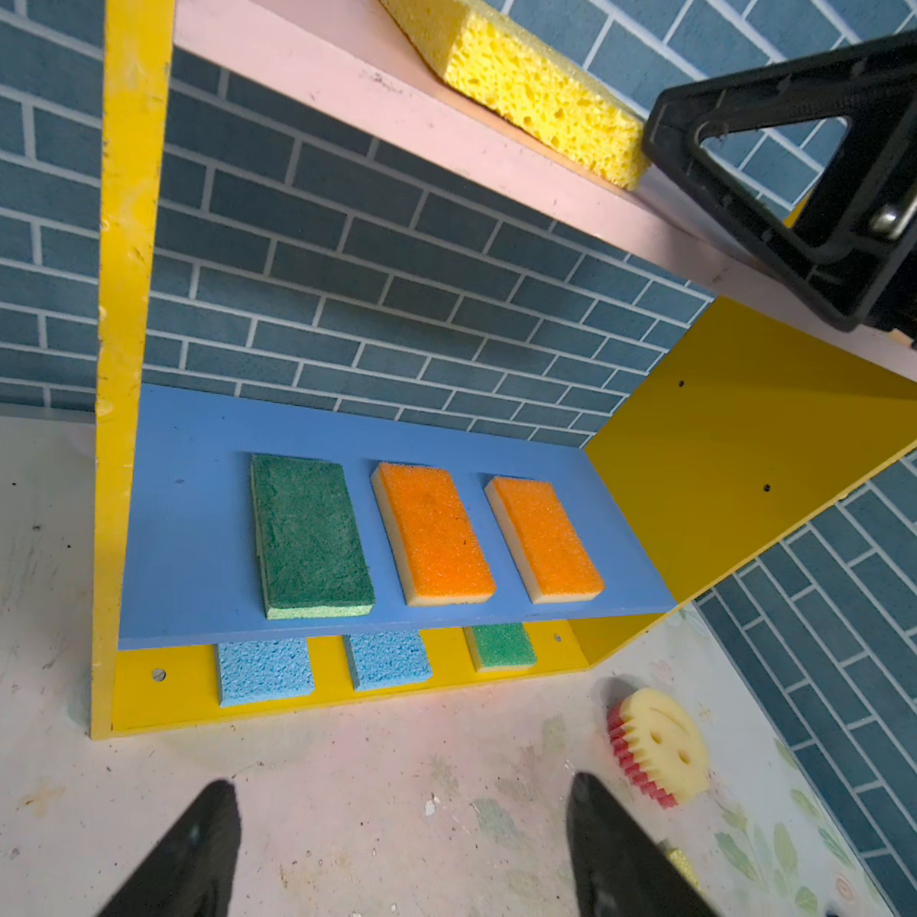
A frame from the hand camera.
> Moving the orange sponges seen at x=435, y=537 only sideways to close the gap with the light-blue sponges seen at x=265, y=671, does it go left or right?
left
> Held up as a printed transparency and seen from its printed side, which side of the orange sponges seen at x=435, y=537 would the light-blue sponges seen at x=265, y=671 be on, right or left?
left
